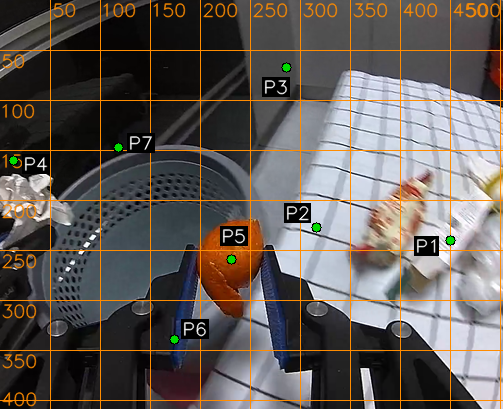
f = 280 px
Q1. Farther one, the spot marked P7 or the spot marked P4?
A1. The spot marked P7.

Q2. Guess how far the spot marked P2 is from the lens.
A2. 256 millimetres.

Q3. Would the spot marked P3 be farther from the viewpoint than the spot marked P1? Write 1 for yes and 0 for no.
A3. 1

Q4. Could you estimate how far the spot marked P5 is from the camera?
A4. 111 millimetres.

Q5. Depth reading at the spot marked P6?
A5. 70 millimetres.

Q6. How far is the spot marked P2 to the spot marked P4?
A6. 370 millimetres.

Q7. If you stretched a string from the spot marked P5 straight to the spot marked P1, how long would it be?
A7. 165 millimetres.

